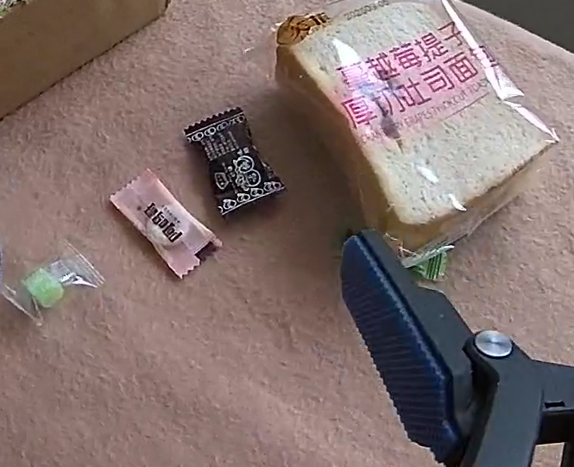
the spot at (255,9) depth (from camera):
0.269 meters.
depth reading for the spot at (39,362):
0.189 meters.
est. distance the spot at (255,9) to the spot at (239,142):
0.092 meters.
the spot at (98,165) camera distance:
0.229 meters.
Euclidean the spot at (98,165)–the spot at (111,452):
0.128 meters.
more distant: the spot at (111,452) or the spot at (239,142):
The spot at (239,142).
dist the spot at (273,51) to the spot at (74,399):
0.188 meters.
